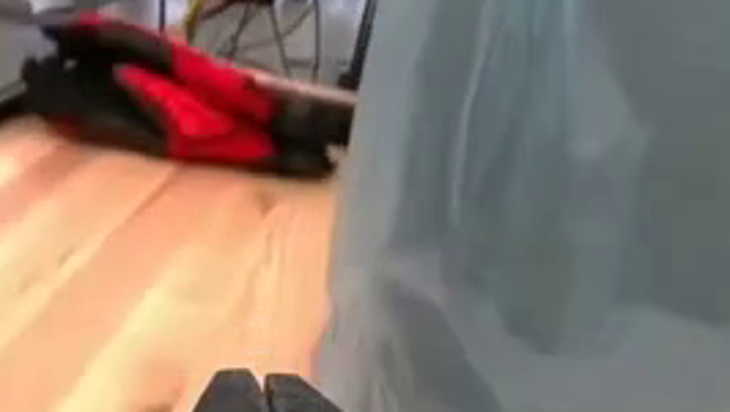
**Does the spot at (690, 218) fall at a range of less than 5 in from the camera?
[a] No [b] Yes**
[a] No

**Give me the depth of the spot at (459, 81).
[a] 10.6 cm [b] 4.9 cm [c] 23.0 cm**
[c] 23.0 cm

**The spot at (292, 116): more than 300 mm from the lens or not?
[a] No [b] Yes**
[b] Yes

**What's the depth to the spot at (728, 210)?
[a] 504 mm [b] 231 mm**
[b] 231 mm

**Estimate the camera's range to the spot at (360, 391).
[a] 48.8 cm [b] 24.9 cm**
[b] 24.9 cm

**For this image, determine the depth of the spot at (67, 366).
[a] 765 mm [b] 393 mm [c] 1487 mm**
[b] 393 mm

